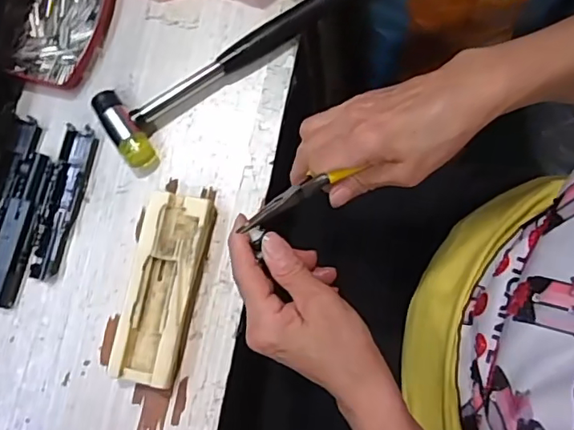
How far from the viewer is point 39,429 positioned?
384 millimetres

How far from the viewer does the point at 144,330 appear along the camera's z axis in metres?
0.386

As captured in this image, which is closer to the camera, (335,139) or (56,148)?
(335,139)

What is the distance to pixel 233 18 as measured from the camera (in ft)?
1.487

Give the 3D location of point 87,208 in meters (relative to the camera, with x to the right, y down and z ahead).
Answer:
(-0.157, -0.005, 0.422)

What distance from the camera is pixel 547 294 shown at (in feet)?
0.916

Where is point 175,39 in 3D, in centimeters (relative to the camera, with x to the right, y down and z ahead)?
(-9.2, -14.4, 44.9)

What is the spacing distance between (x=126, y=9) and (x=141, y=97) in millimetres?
78

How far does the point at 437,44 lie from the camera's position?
71.1 cm

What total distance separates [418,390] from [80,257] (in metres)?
0.283

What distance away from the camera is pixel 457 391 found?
39.4cm

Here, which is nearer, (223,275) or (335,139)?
(335,139)

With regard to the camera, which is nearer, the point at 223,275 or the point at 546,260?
the point at 546,260

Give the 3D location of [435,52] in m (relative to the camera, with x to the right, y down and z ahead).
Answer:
(0.194, -0.212, 0.722)

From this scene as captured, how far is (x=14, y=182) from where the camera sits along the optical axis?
0.413 m

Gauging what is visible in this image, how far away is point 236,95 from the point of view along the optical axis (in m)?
0.438

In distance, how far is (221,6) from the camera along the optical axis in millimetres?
455

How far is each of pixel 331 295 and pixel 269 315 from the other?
3.6 cm

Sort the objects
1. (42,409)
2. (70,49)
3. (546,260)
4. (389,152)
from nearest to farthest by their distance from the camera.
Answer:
(546,260) < (389,152) < (42,409) < (70,49)

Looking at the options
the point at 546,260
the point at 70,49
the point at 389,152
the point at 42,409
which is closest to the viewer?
the point at 546,260

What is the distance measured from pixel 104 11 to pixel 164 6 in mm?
49

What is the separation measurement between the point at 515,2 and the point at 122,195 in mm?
503

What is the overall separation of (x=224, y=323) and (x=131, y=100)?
194mm
